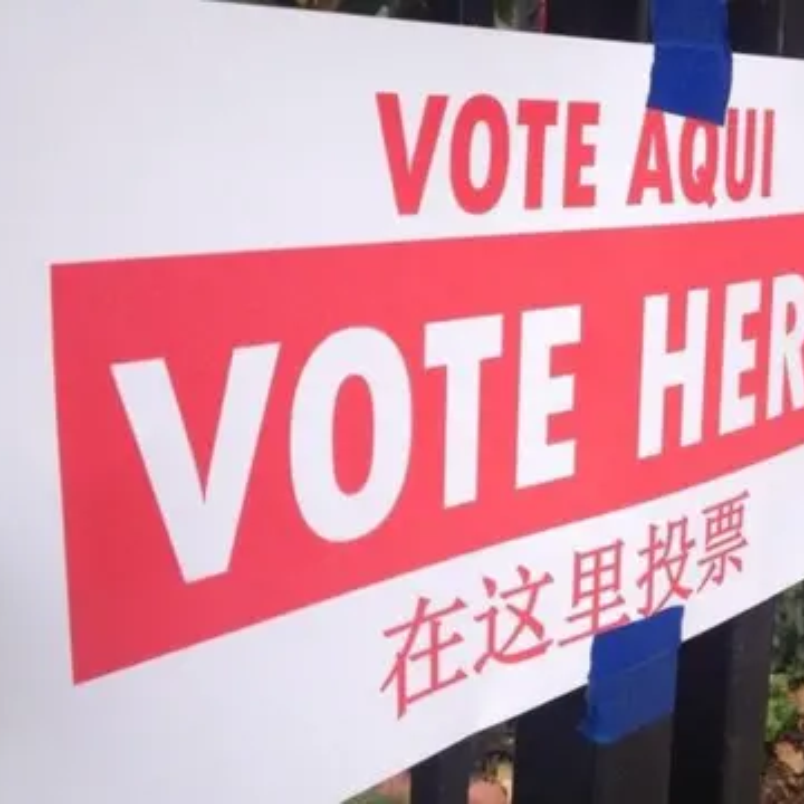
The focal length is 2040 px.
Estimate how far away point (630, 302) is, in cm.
102.8
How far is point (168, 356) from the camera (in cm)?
90.6
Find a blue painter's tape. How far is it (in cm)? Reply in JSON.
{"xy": [633, 675], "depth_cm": 107.1}
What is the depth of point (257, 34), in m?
0.91
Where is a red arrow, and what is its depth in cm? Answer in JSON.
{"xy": [400, 304], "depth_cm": 95.5}
